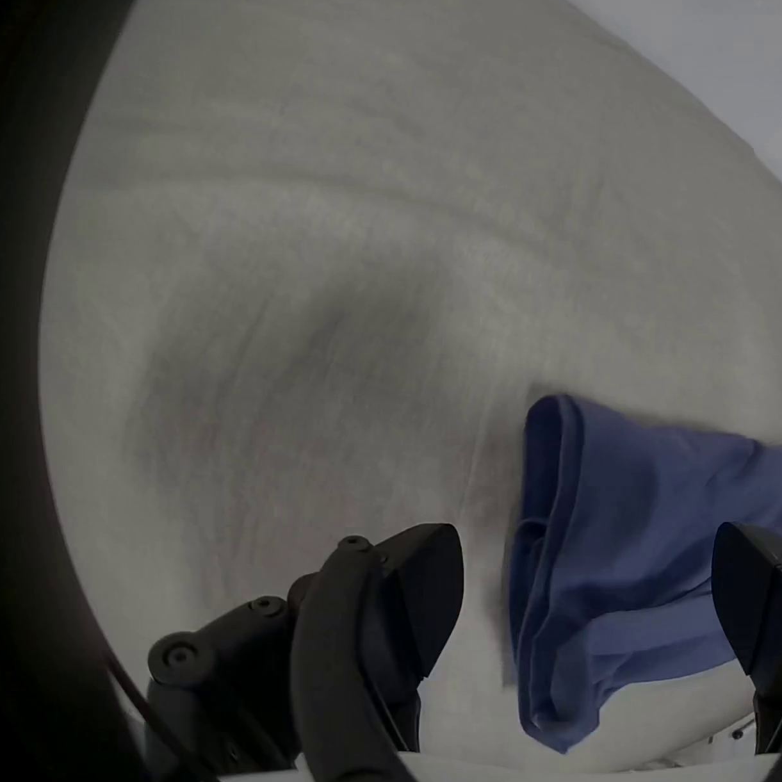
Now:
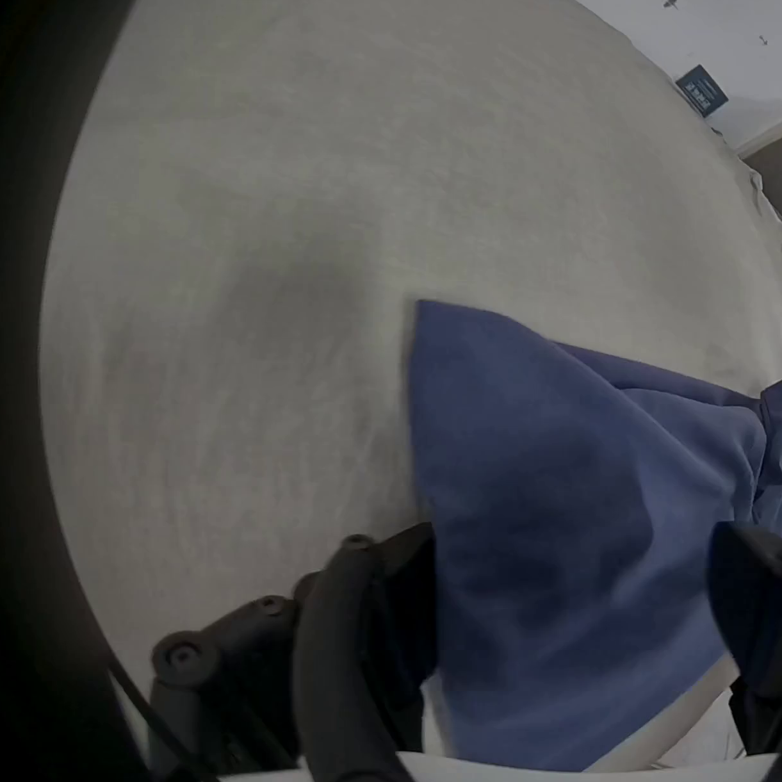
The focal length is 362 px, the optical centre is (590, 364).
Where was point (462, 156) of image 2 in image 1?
[713, 319]
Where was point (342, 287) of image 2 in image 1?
[688, 398]
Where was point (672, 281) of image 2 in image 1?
out of view
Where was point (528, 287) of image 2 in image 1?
[744, 401]
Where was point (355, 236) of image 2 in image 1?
[688, 371]
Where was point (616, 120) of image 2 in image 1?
[766, 264]
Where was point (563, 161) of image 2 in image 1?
[749, 313]
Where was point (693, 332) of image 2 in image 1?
out of view
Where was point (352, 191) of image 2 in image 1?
[682, 344]
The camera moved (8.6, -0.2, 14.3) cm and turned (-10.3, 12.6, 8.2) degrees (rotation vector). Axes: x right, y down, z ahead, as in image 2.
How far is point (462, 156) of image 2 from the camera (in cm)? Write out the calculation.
In image 1: (713, 319)
Lens distortion: too large to triangulate
Depth by eye ≈ 14.3 cm
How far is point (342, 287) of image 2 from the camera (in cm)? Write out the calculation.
In image 1: (688, 398)
Lens distortion: too large to triangulate
Depth by eye ≈ 9.2 cm
